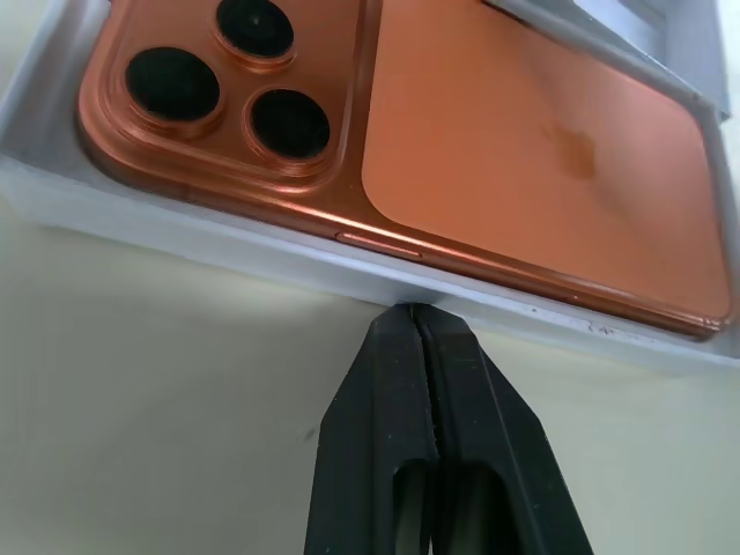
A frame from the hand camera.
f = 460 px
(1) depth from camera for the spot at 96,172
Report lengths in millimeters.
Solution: 75
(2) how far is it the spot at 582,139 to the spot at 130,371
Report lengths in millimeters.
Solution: 118
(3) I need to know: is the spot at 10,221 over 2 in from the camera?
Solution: yes
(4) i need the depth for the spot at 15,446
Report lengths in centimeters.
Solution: 7.2
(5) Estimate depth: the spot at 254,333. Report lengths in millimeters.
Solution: 89
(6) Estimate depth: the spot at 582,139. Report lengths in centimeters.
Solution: 11.9
